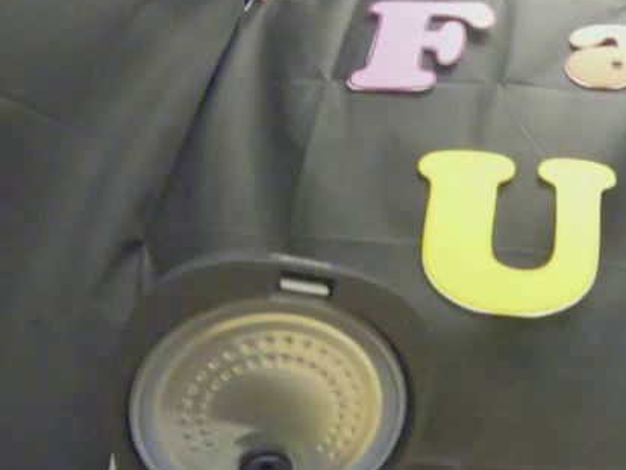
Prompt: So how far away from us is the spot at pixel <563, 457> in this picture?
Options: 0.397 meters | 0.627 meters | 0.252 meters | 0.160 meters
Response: 0.627 meters

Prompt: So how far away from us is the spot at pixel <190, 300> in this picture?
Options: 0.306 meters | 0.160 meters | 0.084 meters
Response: 0.306 meters

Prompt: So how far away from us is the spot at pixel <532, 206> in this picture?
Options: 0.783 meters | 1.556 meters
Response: 0.783 meters

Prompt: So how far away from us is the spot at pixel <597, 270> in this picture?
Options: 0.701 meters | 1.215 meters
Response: 0.701 meters

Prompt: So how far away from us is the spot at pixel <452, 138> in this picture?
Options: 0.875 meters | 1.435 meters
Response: 0.875 meters

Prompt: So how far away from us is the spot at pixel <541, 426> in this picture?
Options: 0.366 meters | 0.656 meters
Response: 0.656 meters

